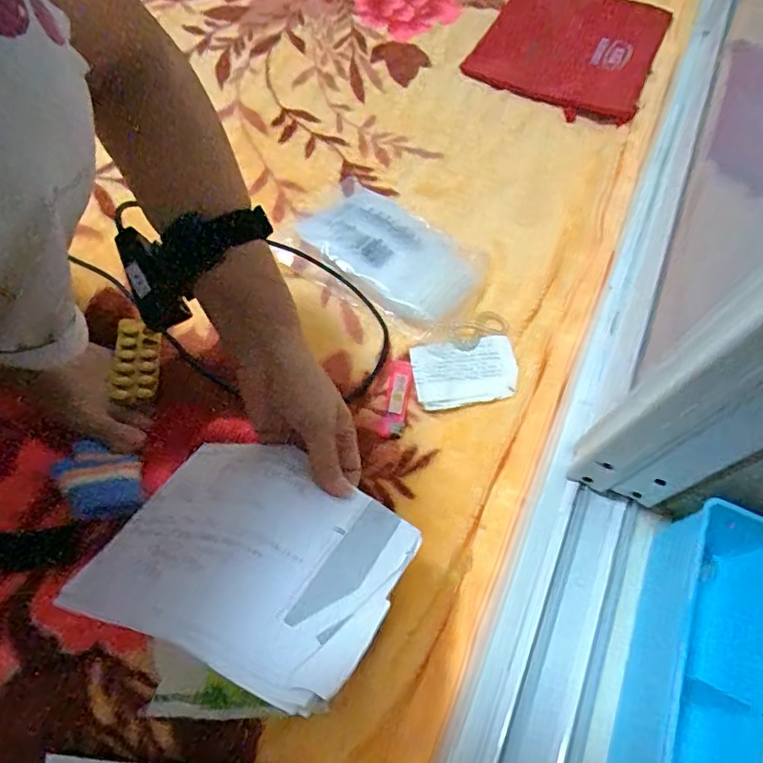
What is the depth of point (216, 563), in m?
0.327
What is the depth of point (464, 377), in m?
0.548
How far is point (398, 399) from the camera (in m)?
0.519
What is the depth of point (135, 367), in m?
0.522
